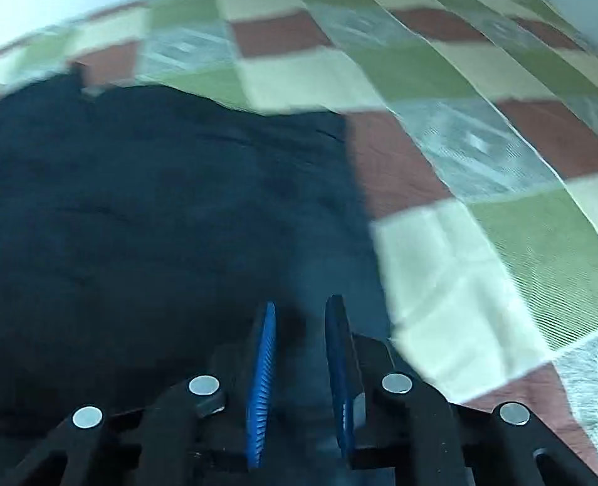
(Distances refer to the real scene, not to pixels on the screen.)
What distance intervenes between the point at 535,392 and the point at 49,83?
0.413 m

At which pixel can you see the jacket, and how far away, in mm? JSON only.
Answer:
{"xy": [76, 222], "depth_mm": 195}

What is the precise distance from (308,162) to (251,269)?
7.7cm

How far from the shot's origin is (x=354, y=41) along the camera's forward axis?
34.7 centimetres

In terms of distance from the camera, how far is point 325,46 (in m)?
0.341

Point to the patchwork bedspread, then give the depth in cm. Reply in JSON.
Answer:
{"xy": [546, 234], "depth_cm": 20.6}

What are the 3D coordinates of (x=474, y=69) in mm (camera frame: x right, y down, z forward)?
(172, -166, 321)

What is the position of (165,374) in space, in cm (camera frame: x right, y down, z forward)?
(-5.4, 5.4, 14.5)

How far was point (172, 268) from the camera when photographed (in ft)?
0.577

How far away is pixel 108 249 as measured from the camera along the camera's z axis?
183 millimetres

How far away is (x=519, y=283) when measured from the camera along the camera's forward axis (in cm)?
18.8

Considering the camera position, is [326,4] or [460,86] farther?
[326,4]

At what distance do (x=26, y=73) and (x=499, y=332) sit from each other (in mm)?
530

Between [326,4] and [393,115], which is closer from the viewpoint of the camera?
[393,115]

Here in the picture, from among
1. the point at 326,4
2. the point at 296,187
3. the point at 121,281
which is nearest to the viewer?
the point at 121,281

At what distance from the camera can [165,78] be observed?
12.40 inches

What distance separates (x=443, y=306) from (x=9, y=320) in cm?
22.3

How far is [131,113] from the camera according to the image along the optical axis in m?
0.243

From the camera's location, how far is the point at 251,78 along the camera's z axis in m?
0.307
